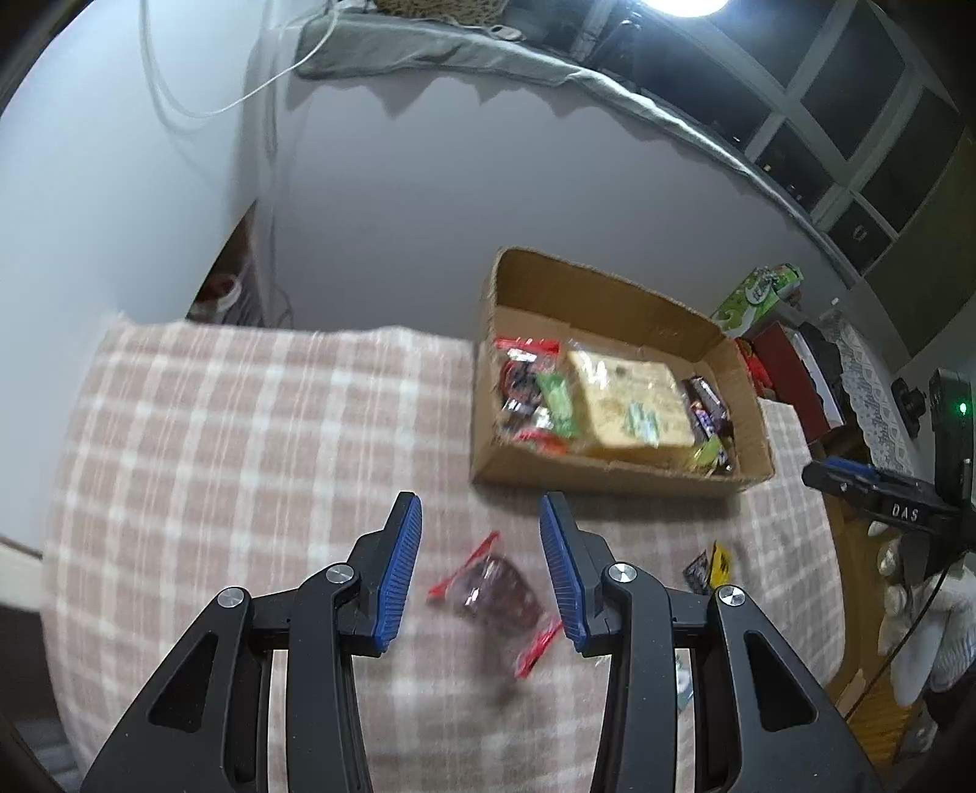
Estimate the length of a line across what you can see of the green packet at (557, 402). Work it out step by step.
True size ≈ 4.7 cm
Edge pixels: (548, 373), (570, 438)
Apparent size = √((570 - 548)² + (438 - 373)²) = 69 px
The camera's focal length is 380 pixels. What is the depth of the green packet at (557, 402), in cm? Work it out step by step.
Depth = focal length × true size / apparent size = 380 × 4.7 / 69 = 25.9 cm
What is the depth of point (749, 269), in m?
0.727
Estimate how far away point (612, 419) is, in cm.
24.7
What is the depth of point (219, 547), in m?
0.168
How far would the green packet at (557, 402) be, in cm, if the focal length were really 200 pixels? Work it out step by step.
Depth = focal length × true size / apparent size = 200 × 4.7 / 69 = 13.6 cm
